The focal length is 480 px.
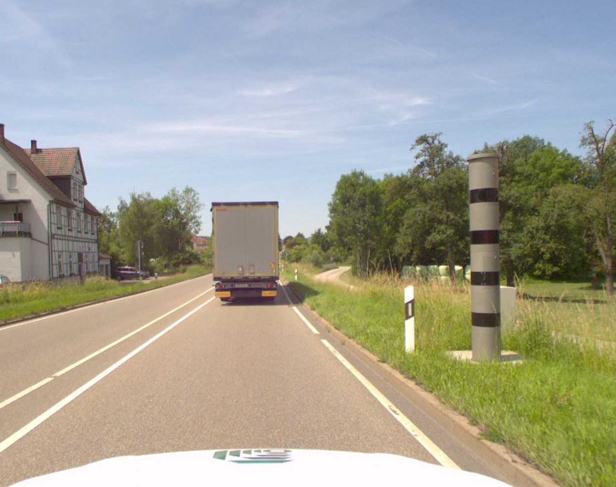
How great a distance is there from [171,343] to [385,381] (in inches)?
187

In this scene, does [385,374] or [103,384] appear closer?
[103,384]

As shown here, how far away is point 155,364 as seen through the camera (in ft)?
24.0

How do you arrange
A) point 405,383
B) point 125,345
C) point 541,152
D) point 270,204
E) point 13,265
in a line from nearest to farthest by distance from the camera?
point 405,383, point 125,345, point 270,204, point 13,265, point 541,152

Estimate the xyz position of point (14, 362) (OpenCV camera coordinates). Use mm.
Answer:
(-4902, 1942, 7345)

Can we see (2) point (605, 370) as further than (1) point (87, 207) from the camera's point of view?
No

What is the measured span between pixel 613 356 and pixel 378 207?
51.8 m

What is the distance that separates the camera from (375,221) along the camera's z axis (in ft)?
186

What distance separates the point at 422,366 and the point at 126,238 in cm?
6927

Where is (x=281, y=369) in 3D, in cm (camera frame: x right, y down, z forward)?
(-45, 185, 709)

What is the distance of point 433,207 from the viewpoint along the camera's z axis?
1794 inches

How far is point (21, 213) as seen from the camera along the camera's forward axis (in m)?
39.1

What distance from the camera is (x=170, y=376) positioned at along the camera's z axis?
6594 millimetres

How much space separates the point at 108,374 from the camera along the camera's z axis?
6.58 m

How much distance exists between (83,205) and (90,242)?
15.0 feet

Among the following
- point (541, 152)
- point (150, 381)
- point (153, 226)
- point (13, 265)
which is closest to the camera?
point (150, 381)

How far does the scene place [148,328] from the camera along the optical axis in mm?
11435

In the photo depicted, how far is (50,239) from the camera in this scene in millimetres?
39470

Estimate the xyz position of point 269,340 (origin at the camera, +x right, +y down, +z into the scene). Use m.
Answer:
(-0.87, 1.98, 9.78)

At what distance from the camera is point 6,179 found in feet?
128

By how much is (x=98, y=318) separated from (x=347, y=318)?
7603 mm

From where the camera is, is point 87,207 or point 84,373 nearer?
point 84,373

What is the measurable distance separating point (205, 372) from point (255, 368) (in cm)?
76
